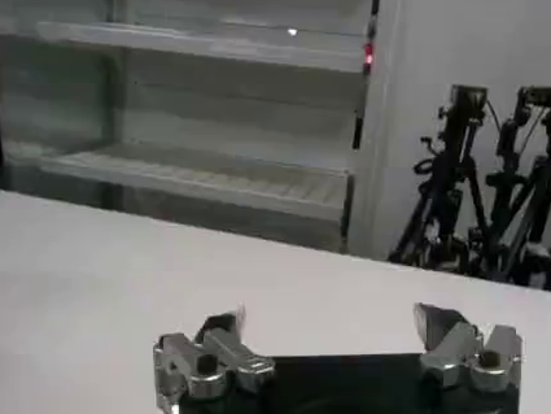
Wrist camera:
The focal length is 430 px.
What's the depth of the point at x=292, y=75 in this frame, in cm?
140.7
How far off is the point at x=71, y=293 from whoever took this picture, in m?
0.482
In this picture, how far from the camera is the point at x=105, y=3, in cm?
151.9
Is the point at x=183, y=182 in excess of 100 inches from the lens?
no
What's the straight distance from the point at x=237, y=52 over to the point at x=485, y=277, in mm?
879
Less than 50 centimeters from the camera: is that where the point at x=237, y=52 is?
no
